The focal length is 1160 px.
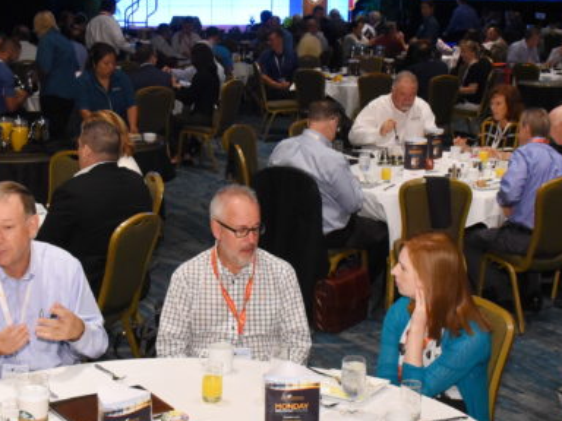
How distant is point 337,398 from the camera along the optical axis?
3729mm

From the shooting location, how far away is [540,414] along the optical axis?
5677 mm

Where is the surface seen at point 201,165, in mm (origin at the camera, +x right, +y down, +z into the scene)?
(-808, -453, 11747)

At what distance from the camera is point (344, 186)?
6777 mm

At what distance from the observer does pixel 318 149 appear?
22.0 feet

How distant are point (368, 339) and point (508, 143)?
3619mm

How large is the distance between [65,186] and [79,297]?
134 cm

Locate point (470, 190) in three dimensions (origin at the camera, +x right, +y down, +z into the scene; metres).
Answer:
(1.08, -0.11, 6.58)

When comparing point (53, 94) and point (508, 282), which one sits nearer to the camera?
point (508, 282)

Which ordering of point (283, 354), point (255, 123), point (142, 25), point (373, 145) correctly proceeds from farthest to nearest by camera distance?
point (142, 25) > point (255, 123) > point (373, 145) > point (283, 354)

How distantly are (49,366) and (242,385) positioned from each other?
82 cm

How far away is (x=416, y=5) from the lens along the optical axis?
73.2 ft

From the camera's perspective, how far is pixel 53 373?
3.88 metres

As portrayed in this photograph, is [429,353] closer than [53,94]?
Yes

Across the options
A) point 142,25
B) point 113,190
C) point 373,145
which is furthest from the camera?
point 142,25

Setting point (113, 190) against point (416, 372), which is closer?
point (416, 372)

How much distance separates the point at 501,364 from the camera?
3972 mm

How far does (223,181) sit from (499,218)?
4367mm

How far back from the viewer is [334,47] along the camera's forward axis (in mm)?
15489

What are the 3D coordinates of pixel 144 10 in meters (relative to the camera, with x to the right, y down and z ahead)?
(-2.24, -3.27, 18.93)

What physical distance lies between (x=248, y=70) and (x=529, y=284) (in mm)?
7763

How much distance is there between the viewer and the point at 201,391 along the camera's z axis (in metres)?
3.74

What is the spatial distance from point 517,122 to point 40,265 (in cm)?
571
